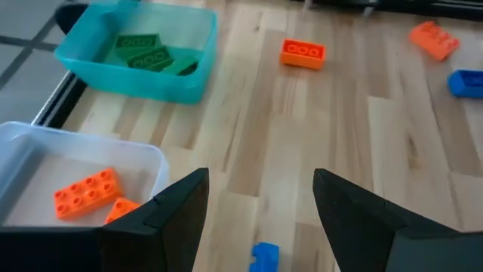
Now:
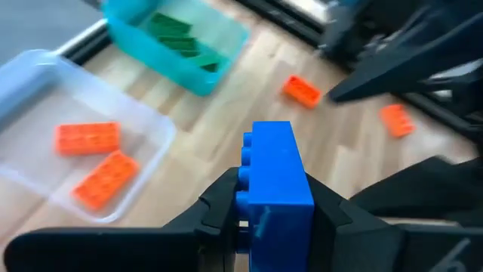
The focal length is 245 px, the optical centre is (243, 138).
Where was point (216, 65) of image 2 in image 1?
[196, 65]
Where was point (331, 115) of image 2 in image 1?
[347, 66]
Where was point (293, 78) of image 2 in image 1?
[287, 43]
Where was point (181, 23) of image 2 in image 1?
[146, 36]
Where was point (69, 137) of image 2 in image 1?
[65, 202]
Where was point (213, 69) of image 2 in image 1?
[193, 70]
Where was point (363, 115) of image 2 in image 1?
[387, 50]
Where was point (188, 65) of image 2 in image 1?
[164, 77]
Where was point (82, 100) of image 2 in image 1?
[74, 157]
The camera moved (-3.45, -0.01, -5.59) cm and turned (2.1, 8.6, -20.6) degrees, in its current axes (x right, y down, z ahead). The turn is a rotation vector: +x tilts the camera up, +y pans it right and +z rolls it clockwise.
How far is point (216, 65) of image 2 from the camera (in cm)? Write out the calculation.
Same point in image 1: (196, 65)
Lens distortion: small
Corrected for the turn = (196, 65) rotated by (-2.1, -8.6, 20.6) degrees = (186, 54)
Parallax in x = 186 - 216 = -30 px
Pixels from centre = 186 - 243 = -57 px
Depth = (focal length × move right - pixels from centre × move ahead) / parallax = (245 × (-3.45) - (-57) × (-5.59)) / (-30) = (-845.25 - 318.63) / (-30) = -1163.88 / (-30) = 38.8 cm
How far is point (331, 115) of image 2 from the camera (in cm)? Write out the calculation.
Same point in image 1: (347, 66)
Lens distortion: small
Corrected for the turn = (347, 66) rotated by (-2.1, -8.6, 20.6) degrees = (322, 111)
Parallax in x = 322 - 331 = -9 px, too small to triangulate
Depth by eye ≈ 45.5 cm
